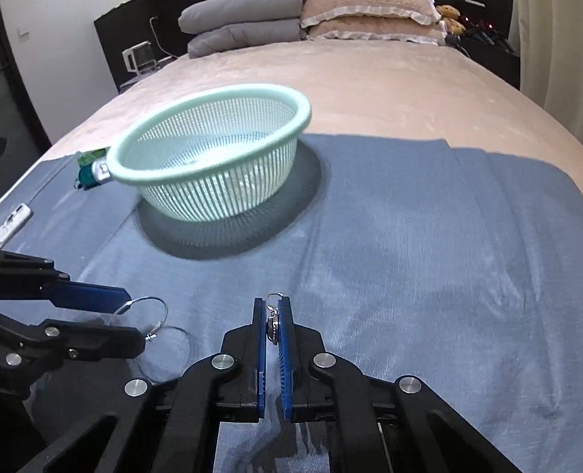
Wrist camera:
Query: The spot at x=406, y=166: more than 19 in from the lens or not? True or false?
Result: false
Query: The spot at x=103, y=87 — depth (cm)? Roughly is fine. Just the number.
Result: 163
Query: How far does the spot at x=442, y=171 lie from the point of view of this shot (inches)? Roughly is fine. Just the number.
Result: 10
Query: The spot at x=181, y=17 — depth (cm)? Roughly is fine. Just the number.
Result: 100
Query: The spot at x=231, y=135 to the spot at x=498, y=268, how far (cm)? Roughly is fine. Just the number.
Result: 33
